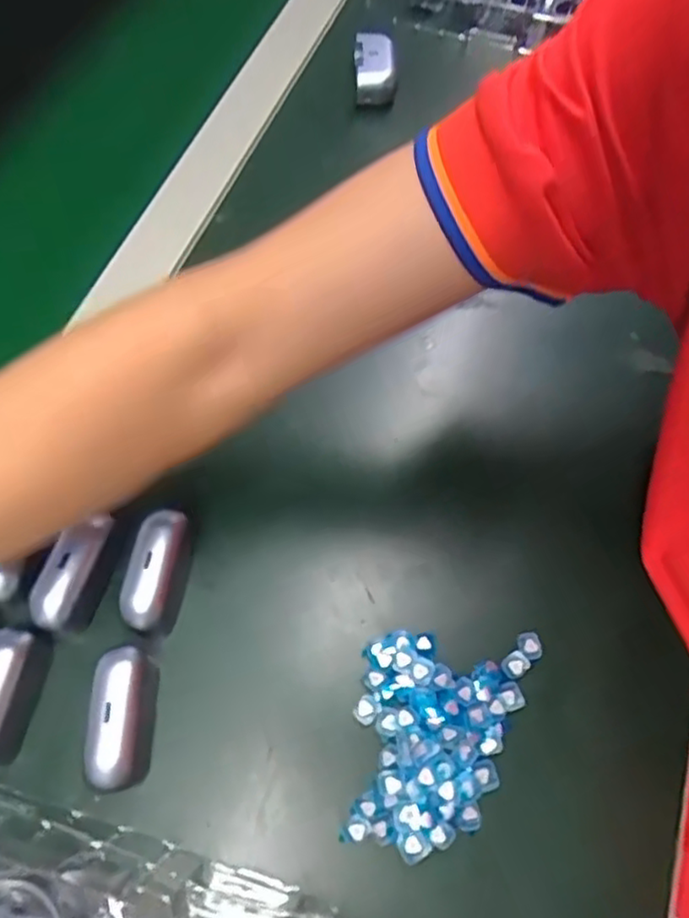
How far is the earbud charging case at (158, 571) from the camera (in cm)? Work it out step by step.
Edge pixels: (173, 510), (140, 633)
Actual size ~ 6.2 cm
Apparent size = sqrt((173 - 140)**2 + (633 - 510)**2) = 127 px
Focal length ~ 660 px
Distance from the camera = focal length * actual size / apparent size = 660 * 6.2 / 127 = 32.2 cm
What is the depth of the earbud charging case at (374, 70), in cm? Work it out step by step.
Edge pixels: (373, 32), (377, 107)
Actual size ~ 5.5 cm
Apparent size = sqrt((377 - 373)**2 + (107 - 32)**2) = 75 px
Distance from the camera = focal length * actual size / apparent size = 660 * 5.5 / 75 = 48.4 cm
